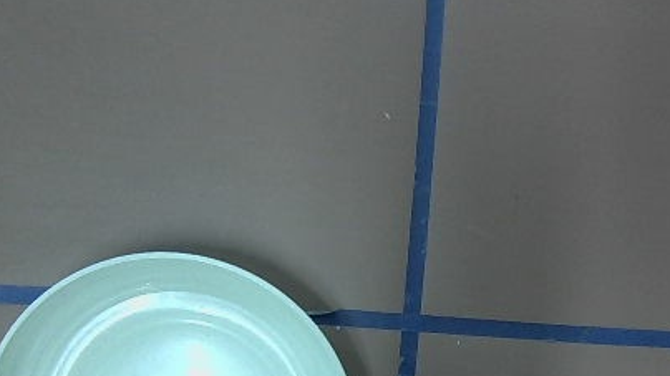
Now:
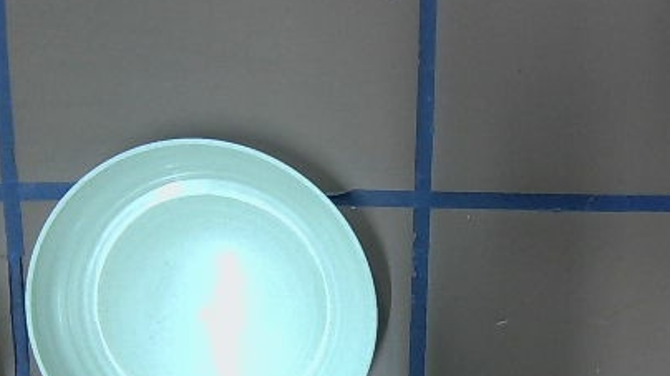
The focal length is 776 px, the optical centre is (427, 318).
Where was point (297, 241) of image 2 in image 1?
[277, 360]
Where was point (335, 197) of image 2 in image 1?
[319, 317]
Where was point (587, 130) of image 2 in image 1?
[585, 260]
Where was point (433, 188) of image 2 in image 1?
[423, 311]
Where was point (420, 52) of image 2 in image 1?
[416, 173]
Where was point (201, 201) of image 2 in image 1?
[177, 314]
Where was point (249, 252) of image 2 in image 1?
[225, 369]
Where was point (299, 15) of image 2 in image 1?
[293, 130]
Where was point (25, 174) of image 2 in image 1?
out of view
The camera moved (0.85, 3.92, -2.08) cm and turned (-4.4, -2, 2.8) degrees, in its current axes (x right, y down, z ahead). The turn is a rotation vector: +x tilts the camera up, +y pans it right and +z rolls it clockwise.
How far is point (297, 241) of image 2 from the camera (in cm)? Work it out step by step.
Same point in image 1: (277, 360)
Lens distortion: small
Without the rotation = (277, 360) rotated by (4.4, 2, -2.8) degrees = (306, 307)
Disparity in y = 307 - 241 = 66 px
Pixels from centre = 307 - 318 = -11 px
Depth = (focal length * move down - pixels from centre * move ahead) / disparity = (776 * 3.92 - (-11) * (-2.08)) / 66 = (3041.92 - 22.88) / 66 = 3019.04 / 66 = 45.7 cm
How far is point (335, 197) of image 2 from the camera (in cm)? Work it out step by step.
Same point in image 1: (319, 317)
Lens distortion: small
Without the rotation = (319, 317) rotated by (4.4, 2, -2.8) degrees = (345, 262)
Disparity in y = 262 - 197 = 65 px
Pixels from centre = 262 - 318 = -56 px
Depth = (focal length * move down - pixels from centre * move ahead) / disparity = (776 * 3.92 - (-56) * (-2.08)) / 65 = (3041.92 - 116.48) / 65 = 2925.44 / 65 = 45.0 cm
